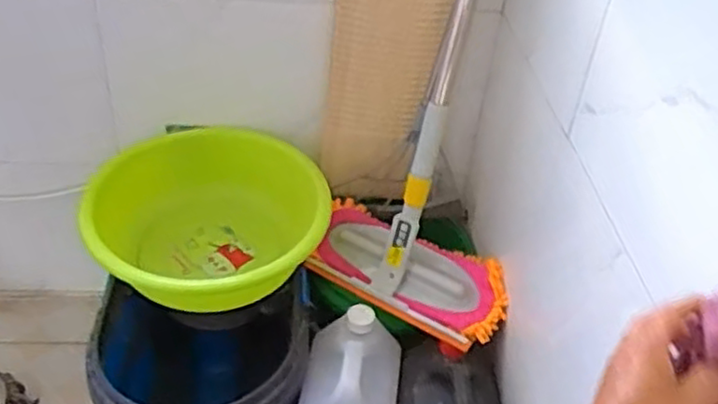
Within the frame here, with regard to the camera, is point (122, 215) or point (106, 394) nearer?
point (106, 394)

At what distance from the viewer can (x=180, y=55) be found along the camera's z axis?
107.5 cm

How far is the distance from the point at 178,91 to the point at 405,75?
0.353m

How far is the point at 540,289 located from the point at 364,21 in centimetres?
46.9

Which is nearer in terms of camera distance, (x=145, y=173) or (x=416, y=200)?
(x=416, y=200)

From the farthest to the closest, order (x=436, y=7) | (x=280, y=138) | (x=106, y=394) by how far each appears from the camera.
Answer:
(x=280, y=138) > (x=436, y=7) > (x=106, y=394)

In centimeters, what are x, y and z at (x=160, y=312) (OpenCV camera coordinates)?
(-30.5, 17.0, 109.8)

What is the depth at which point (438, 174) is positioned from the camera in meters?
1.240

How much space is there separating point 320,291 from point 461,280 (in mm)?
215

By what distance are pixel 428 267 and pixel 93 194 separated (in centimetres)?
53.1

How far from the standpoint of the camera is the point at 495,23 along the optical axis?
104.4 cm

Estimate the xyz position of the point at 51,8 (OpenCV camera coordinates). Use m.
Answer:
(-0.441, -0.277, 1.029)

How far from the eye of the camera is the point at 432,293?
1048mm

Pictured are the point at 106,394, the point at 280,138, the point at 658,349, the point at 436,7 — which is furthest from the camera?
the point at 280,138

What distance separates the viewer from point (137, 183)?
112.1 centimetres

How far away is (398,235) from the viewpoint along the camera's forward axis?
103.8 centimetres

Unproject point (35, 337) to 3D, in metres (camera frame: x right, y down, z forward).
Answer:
(-0.593, 0.247, 1.312)

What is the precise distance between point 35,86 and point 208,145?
28.0 centimetres

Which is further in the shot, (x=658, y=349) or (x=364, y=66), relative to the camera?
(x=364, y=66)

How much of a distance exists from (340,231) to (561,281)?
0.335 meters

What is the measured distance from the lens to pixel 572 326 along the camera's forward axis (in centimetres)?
102.1

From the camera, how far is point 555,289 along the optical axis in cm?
104.0

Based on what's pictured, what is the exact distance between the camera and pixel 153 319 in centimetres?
110.2
